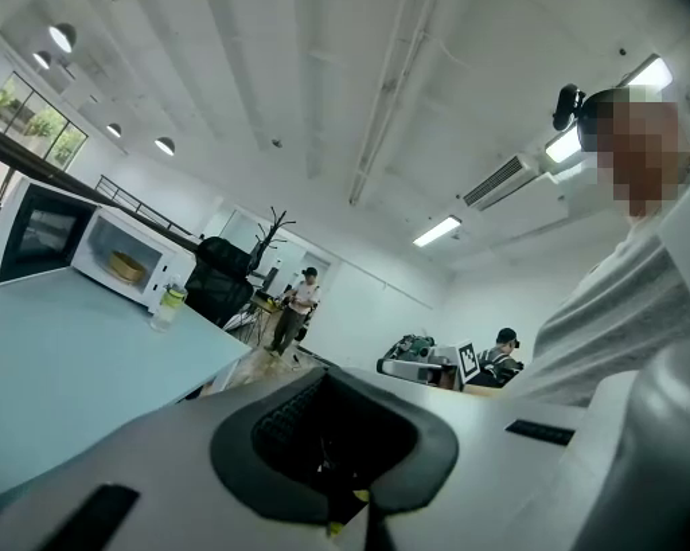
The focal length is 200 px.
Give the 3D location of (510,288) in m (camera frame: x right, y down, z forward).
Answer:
(2.735, 0.223, 2.919)

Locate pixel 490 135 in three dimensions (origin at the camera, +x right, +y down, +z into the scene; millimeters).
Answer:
(1648, -1522, 1744)

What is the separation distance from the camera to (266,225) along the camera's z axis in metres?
4.161

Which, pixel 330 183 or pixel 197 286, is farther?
pixel 330 183

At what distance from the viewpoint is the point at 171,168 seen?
12.466 ft

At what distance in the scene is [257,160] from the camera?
13.666 feet

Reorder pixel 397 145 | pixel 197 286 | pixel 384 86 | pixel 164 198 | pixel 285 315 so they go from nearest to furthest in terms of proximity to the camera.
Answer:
pixel 197 286 → pixel 384 86 → pixel 397 145 → pixel 285 315 → pixel 164 198

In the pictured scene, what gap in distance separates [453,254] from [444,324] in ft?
4.849

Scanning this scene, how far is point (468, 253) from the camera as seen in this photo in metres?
3.781

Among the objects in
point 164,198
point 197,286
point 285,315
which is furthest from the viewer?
point 164,198

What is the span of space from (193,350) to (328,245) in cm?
381.8

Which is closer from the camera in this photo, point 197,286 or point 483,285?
point 197,286

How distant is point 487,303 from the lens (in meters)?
3.260

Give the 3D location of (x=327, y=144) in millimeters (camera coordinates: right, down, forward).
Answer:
(-268, -2336, 3212)

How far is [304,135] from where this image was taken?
306.9 cm

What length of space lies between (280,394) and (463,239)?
4185mm

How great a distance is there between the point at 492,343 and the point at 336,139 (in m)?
4.095

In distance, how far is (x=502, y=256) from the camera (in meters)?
3.199

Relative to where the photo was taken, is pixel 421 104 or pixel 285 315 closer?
pixel 421 104

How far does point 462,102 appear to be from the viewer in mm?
1599

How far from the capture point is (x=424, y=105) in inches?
72.83

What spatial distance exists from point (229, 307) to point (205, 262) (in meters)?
0.308

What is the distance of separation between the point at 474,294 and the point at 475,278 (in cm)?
39.3
